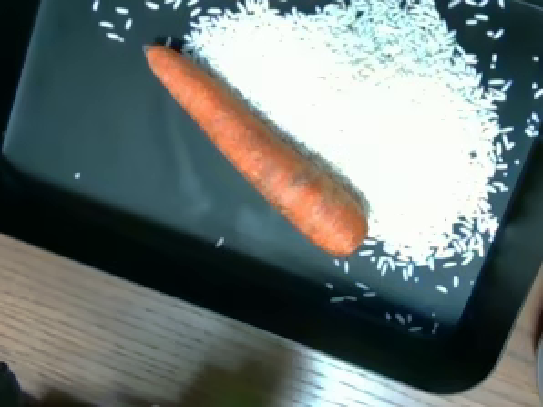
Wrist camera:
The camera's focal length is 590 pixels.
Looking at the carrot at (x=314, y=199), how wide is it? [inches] Approximately 1.0 in
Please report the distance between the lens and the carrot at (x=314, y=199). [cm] Approximately 26.7 cm
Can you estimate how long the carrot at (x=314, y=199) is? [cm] Approximately 13.5 cm
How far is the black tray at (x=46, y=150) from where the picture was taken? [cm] Approximately 30.1 cm
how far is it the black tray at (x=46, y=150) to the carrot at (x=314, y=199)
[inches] Approximately 5.6 in
